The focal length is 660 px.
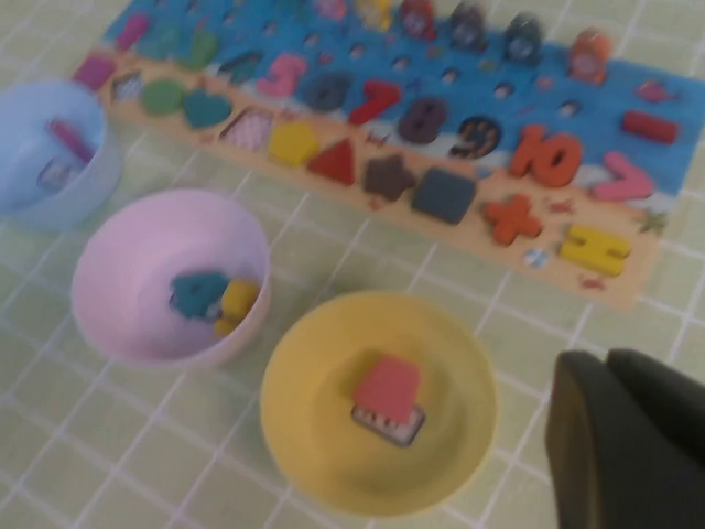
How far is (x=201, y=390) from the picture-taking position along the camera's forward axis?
40.5 centimetres

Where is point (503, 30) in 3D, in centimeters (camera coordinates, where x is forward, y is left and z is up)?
(48.8, -11.7, 17.6)

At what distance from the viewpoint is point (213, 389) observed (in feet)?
1.325

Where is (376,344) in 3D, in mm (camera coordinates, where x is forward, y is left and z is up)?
(386, -19, -42)

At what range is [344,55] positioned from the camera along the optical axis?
0.507 meters

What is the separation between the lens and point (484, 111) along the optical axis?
45.5 centimetres

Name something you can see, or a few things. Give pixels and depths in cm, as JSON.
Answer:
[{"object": "yellow bowl", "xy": [321, 376], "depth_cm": 38.6}]

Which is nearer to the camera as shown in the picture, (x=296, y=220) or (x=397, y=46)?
(x=296, y=220)

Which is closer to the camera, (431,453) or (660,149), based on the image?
(431,453)

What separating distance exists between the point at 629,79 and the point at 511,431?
250 millimetres

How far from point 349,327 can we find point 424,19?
24.7 cm

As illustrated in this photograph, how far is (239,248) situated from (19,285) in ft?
0.547

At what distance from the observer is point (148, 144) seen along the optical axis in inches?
19.98

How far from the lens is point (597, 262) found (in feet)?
1.251

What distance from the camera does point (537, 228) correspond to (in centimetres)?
39.9

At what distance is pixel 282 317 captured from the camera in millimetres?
415

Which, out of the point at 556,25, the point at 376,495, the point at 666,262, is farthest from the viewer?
the point at 556,25

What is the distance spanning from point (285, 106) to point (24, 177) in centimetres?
20.9
